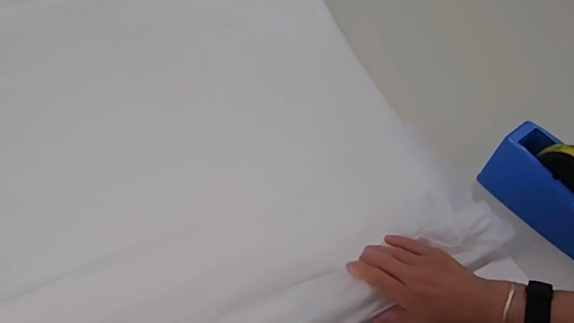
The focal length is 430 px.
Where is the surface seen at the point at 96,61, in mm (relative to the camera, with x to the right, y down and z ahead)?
(-360, -188, 872)

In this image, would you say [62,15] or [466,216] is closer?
[466,216]

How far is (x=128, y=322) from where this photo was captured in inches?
30.36

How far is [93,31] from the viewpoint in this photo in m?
0.882

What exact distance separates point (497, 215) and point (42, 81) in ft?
2.662

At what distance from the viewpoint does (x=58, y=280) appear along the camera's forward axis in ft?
2.413

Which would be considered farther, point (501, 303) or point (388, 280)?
point (388, 280)

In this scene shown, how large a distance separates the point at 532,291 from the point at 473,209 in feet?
0.515

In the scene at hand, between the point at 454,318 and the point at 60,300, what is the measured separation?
2.053 feet

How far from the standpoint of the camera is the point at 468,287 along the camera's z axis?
428mm

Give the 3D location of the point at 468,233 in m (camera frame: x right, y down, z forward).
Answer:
(0.238, 0.093, 0.528)

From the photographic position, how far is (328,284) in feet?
1.652

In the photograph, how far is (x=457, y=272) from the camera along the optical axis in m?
0.445

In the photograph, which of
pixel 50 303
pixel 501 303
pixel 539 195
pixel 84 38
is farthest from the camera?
pixel 84 38

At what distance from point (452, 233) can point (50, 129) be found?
0.709 m

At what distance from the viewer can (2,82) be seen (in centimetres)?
82.4

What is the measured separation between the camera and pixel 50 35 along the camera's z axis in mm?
869

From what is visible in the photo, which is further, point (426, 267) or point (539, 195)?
point (539, 195)

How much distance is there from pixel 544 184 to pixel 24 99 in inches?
34.03

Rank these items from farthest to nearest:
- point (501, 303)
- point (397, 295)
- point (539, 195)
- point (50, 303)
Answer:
point (50, 303) > point (539, 195) > point (397, 295) > point (501, 303)

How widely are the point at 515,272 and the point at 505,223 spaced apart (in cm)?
6.6

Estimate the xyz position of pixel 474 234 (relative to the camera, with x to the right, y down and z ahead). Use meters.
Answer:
(0.242, 0.094, 0.519)

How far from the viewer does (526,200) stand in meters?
0.548
